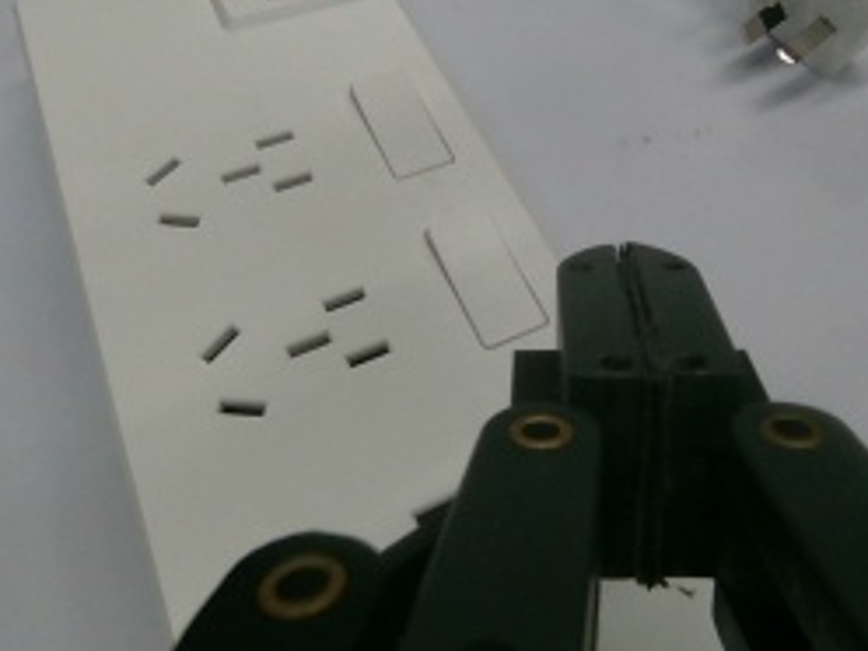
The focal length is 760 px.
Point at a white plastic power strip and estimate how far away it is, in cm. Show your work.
Location: (316, 257)
Edge pixels: (91, 314), (518, 204)
Size in the image = √((518 - 91)² + (314 - 204)²) = 441 px
Real size ≈ 8.4 cm
Distance = focal length × real size / size in the image = 760 × 8.4 / 441 = 14.5 cm
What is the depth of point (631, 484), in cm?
7.8
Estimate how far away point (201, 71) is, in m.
0.172
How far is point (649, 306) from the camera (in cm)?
8.9
